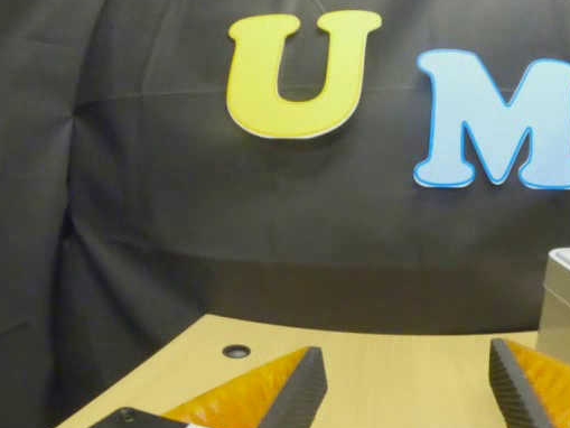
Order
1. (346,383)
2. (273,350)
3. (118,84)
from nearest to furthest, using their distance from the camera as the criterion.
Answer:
(346,383) < (273,350) < (118,84)

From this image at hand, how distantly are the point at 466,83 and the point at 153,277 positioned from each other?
3.089 ft

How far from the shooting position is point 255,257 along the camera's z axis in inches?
32.68

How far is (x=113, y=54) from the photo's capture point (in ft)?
2.918

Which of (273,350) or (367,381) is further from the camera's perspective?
(273,350)

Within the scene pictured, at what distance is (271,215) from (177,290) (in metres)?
0.355

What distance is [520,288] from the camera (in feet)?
2.191

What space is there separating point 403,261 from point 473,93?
0.451 metres

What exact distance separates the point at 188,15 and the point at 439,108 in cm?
72.7

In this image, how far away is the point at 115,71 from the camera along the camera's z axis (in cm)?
88.8

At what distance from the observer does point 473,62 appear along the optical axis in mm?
648

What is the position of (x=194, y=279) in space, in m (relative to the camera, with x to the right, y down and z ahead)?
(-0.238, 0.185, 0.884)

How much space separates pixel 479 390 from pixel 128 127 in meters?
1.040

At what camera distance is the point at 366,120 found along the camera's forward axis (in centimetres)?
73.2

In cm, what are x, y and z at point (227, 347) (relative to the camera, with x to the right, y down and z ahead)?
(-14.2, 32.4, 73.2)

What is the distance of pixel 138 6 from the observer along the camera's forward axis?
2.852 ft

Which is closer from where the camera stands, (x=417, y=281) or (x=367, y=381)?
(x=367, y=381)

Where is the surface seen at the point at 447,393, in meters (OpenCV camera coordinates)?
(0.247, 0.359, 0.499)

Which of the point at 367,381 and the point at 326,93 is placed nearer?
the point at 367,381

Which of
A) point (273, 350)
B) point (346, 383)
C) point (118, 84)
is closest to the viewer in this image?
point (346, 383)

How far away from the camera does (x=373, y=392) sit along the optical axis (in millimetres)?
539

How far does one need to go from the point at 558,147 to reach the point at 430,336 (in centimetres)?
58.0

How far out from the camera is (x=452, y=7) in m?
0.655
